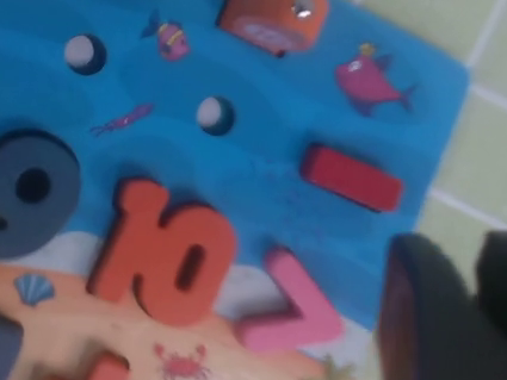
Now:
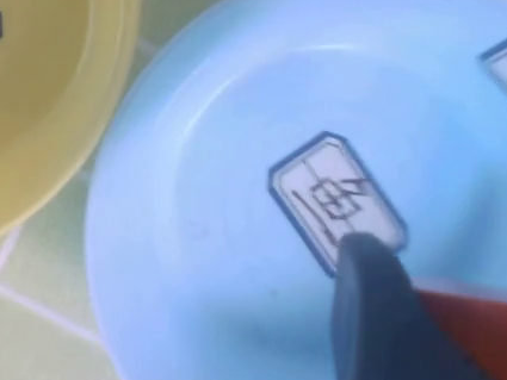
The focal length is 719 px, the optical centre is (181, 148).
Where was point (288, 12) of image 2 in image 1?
out of view
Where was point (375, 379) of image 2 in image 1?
on the gripper
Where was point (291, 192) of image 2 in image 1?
out of view
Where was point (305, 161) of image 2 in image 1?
out of view
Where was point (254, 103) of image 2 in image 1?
out of view
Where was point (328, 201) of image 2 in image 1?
out of view
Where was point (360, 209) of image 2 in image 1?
out of view
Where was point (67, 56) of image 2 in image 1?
out of view
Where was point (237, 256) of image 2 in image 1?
out of view
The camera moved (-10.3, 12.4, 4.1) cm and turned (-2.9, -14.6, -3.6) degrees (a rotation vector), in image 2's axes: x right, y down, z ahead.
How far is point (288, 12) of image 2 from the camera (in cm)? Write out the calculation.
Match in image 1: out of view, so can't triangulate
Depth ~ 17.0 cm
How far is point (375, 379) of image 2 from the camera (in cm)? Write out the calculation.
Match in image 1: it moves with the camera, so can't triangulate
Depth ~ 6.7 cm
